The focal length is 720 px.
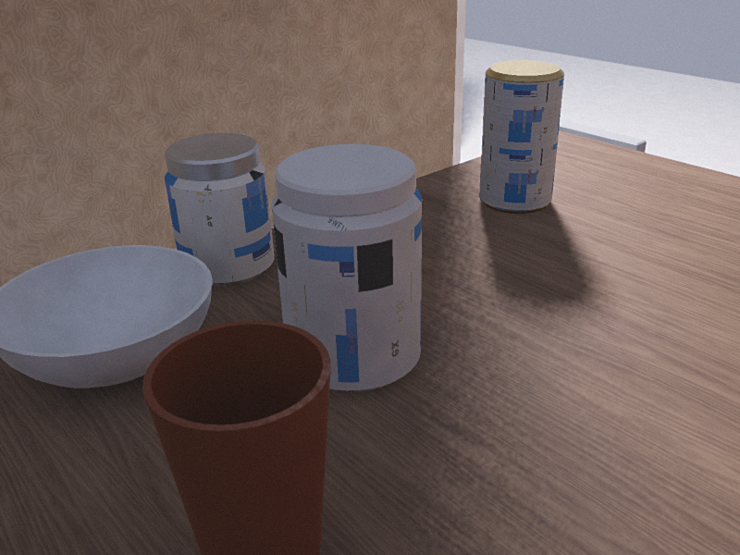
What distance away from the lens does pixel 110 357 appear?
39.0 cm

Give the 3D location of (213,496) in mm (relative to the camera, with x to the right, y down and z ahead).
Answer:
(-56, 79, 260)

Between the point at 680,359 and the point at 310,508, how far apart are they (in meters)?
0.271

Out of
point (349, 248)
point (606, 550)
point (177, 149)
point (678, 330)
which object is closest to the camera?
point (606, 550)

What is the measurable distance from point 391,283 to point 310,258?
0.152ft

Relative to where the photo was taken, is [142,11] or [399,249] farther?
[142,11]

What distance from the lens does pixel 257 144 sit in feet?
1.721

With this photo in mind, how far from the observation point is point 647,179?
2.324 ft

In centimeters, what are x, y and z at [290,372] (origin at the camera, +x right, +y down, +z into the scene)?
(-3.3, 4.0, 30.1)

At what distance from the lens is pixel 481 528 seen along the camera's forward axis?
332 millimetres

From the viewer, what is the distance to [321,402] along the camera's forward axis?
0.858 feet

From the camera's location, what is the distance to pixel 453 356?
0.453m

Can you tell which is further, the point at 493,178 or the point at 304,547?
the point at 493,178

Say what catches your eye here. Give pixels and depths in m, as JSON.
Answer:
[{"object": "can", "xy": [520, 135], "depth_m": 0.607}, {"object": "bowl", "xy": [101, 314], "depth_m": 0.493}]

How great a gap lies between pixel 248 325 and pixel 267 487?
0.227ft

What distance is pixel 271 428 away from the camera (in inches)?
9.63

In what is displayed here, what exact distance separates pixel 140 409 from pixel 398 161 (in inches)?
8.03

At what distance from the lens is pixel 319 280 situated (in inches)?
15.12
